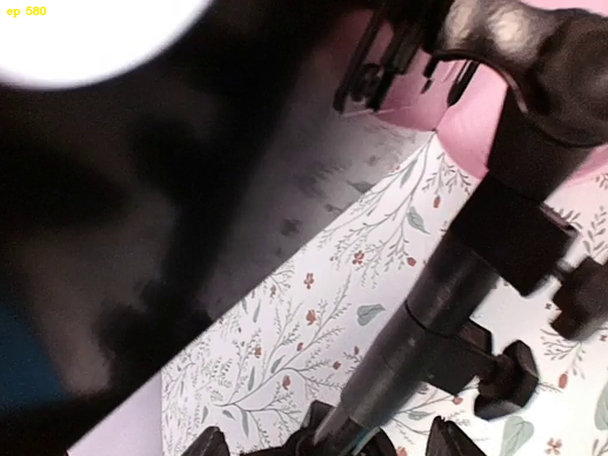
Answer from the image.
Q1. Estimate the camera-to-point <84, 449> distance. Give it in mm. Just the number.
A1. 609

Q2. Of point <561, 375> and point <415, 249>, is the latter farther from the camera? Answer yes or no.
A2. yes

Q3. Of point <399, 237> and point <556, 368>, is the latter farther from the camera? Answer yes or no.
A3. no

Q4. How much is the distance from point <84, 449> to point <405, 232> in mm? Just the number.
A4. 720

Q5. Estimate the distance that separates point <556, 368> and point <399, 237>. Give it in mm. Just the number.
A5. 168

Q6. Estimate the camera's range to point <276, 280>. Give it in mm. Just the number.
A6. 463

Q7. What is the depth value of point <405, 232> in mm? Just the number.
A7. 317

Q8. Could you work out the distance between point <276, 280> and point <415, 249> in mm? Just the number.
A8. 204

